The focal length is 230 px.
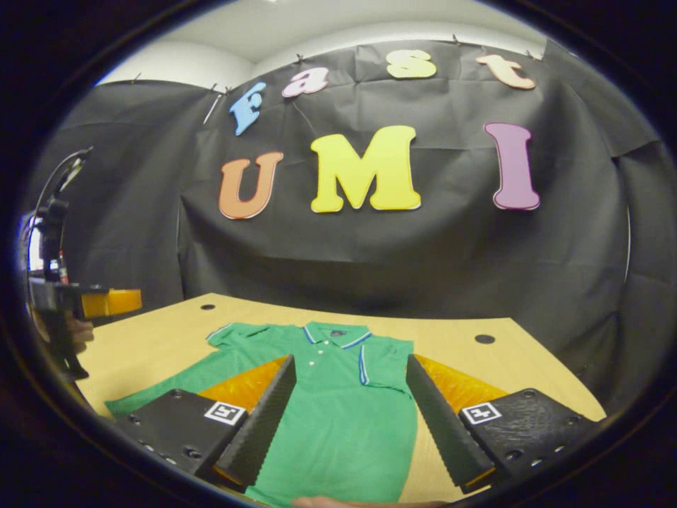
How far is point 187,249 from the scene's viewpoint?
94.6 centimetres

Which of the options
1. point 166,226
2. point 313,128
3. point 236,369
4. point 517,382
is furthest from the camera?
point 166,226

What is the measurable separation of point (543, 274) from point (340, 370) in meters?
0.62

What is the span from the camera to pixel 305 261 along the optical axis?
2.364ft

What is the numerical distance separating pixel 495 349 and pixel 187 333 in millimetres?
773

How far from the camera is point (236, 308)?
694 mm

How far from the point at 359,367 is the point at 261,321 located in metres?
0.34

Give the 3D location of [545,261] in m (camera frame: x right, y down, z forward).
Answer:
(0.590, 0.018, 0.441)

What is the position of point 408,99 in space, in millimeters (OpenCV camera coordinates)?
(231, -619, 582)

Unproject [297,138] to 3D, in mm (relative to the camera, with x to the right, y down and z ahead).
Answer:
(-160, -496, 745)

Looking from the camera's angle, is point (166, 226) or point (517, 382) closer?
point (517, 382)

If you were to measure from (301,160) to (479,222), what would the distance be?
624mm

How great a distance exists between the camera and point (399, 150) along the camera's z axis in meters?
0.60

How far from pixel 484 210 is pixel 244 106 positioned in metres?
1.23

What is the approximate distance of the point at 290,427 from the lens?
0.741 ft

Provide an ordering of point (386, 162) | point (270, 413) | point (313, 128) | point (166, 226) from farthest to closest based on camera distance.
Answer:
point (166, 226)
point (313, 128)
point (386, 162)
point (270, 413)

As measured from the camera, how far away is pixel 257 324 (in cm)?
57.7

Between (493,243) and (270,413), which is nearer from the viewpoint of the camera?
(270,413)

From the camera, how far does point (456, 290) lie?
58.1 centimetres

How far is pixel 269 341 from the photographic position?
0.47 m

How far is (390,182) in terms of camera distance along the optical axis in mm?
620

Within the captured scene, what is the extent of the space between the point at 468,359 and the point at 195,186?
1286mm

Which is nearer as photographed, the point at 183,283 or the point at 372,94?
the point at 372,94
